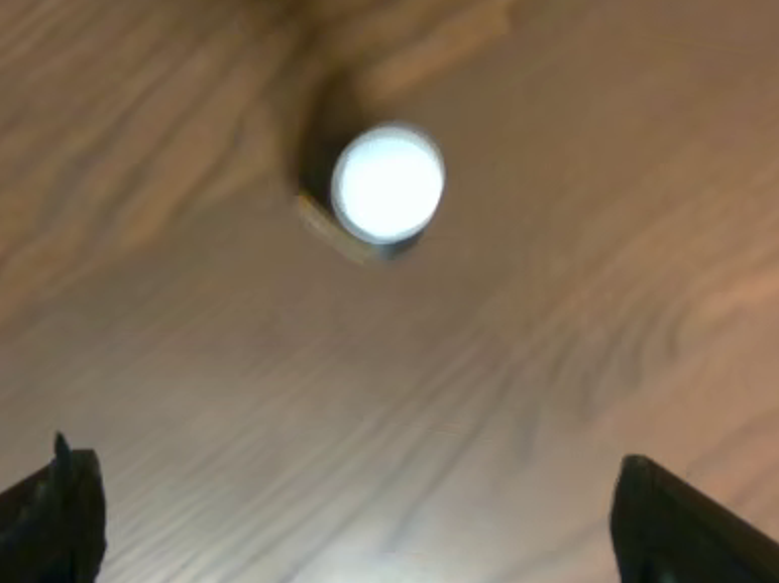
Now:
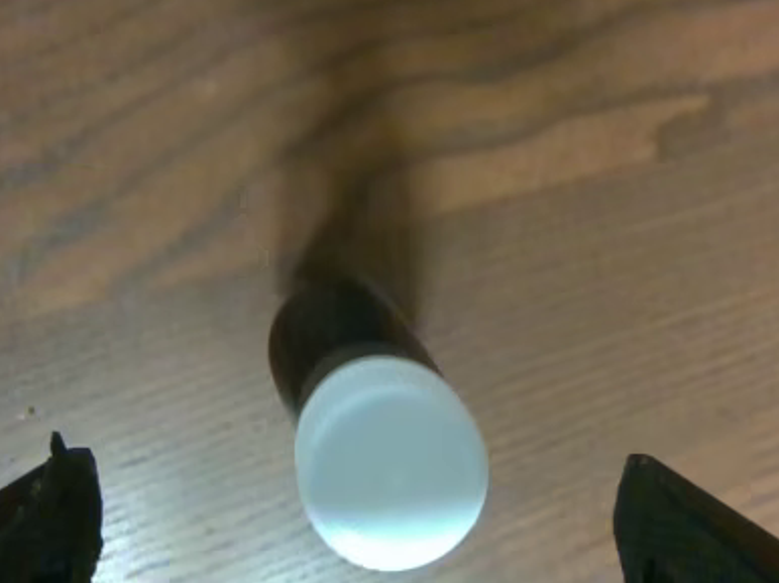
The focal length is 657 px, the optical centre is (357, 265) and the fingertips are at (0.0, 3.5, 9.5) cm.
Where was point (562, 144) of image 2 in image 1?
[447, 36]
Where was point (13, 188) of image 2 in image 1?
[85, 168]
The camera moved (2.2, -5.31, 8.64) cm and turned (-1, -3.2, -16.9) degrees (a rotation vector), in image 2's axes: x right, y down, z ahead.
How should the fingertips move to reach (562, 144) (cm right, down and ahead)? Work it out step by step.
Match in image 1: (447, 36)
Lens distortion: small
With the camera's turn undone = (447, 36) rotated by (1, 3.2, 16.9) degrees = (551, 63)
Shift in y = 63 - 144 = -81 px
Pixels from centre = 63 - 265 = -202 px
Depth = (focal length · move down - pixels from centre · move ahead) / shift = (657 · (-5.31) - (-202) · 8.64) / (-81) = (-3488.67 - (-1745.28)) / (-81) = -1743.39 / (-81) = 21.5 cm
Right of the camera = (x - centre x) · depth / focal length = (562 - 357) · 21.5 / 657 = 6.7 cm
Down from the camera = (y - centre y) · depth / focal length = (144 - 265) · 21.5 / 657 = -4.0 cm
Offset = (right, down, depth) - fingertips = (6.7, -4.0, 21.5) - (0.0, 3.5, 9.5) = (6.7, -7.5, 12.0) cm
Would closing now pinch that exact spot? no
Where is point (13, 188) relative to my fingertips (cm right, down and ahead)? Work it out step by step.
Match in image 1: (85, 168)
Lens distortion: small
With the camera's turn undone = (85, 168) rotated by (1, 3.2, 16.9) degrees = (166, 90)
Shift in x = 166 - 13 = 153 px
Pixels from centre = 166 - 357 = -191 px
Depth = (focal length · move right - pixels from centre · move ahead) / shift = (657 · 2.2 - (-191) · 8.64) / 153 = (1445.4 - (-1650.24)) / 153 = 3095.64 / 153 = 20.2 cm
Right of the camera = (x - centre x) · depth / focal length = (13 - 357) · 20.2 / 657 = -10.6 cm
Down from the camera = (y - centre y) · depth / focal length = (188 - 265) · 20.2 / 657 = -2.4 cm
Offset = (right, down, depth) - fingertips = (-10.6, -2.4, 20.2) - (0.0, 3.5, 9.5) = (-10.6, -5.9, 10.7) cm
Would closing now pinch that exact spot? no
